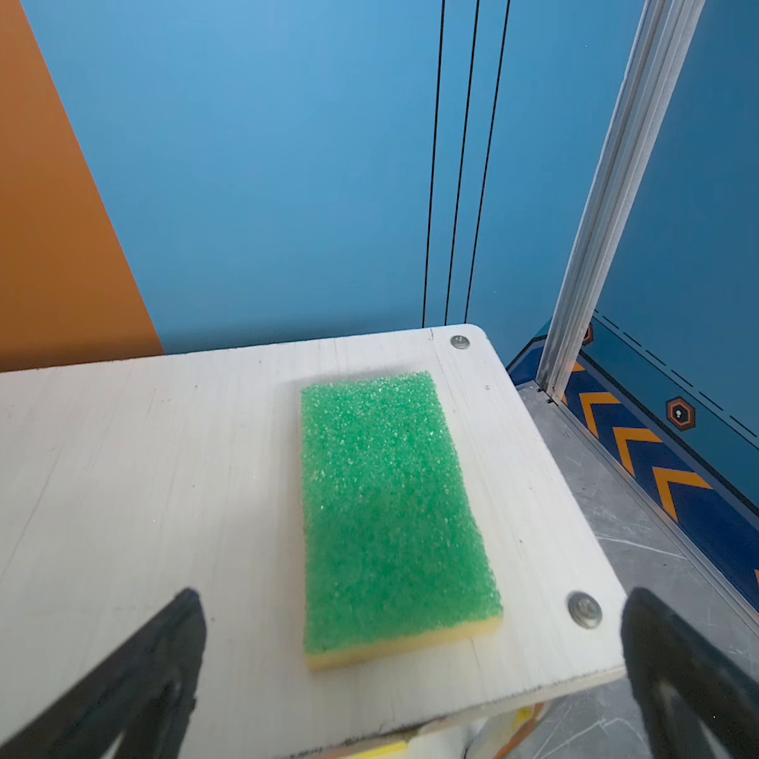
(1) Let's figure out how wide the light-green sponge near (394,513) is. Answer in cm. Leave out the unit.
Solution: 6.4
